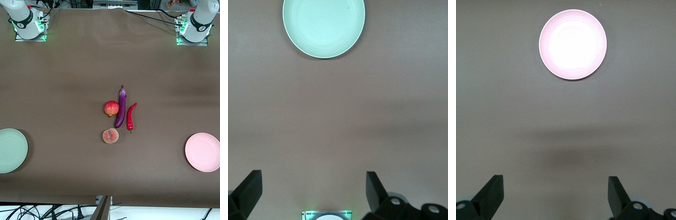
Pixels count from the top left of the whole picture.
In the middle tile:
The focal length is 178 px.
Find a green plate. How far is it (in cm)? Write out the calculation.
Location: (324, 28)
Edges: (285, 29), (362, 29)
Apparent size = 362 - 285 = 77 px
Physical size ≈ 21.5 cm
Depth = focal length × physical size / apparent size = 178 × 21.5 / 77 = 49.7 cm
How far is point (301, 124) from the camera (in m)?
0.588
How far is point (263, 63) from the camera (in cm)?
53.7
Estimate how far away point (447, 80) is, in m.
0.552
